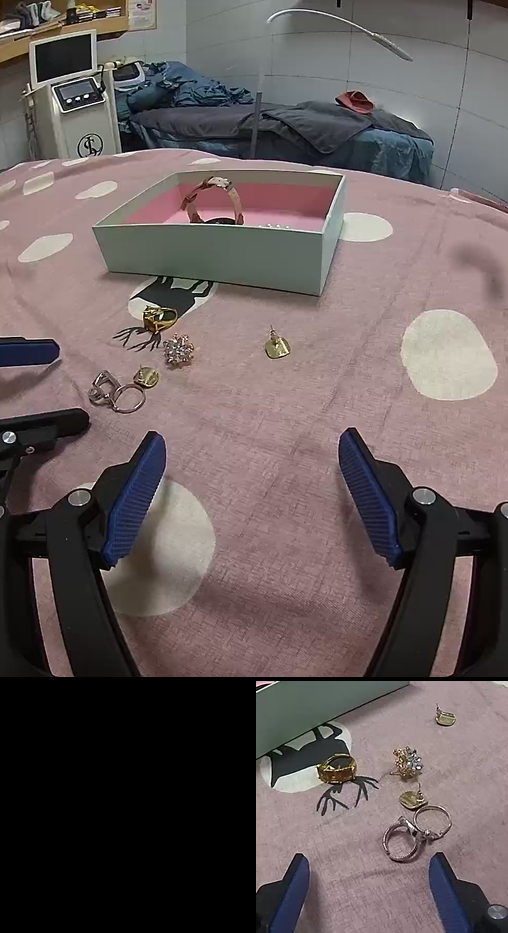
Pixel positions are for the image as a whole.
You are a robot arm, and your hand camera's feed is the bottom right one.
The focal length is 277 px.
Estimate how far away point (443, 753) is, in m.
0.167
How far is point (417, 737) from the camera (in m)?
0.181
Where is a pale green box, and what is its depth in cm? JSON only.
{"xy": [297, 713], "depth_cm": 18.7}
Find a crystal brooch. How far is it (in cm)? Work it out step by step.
Position in the image: (408, 762)
Endpoints: (404, 746), (411, 778)
Span in the image = √((411 − 404)² + (778 − 746)²) = 33 px
Real span ≈ 2.0 cm
Distance = focal length × real span ÷ span in the image = 277 × 2.0 ÷ 33 = 16.8 cm
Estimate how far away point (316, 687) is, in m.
0.182
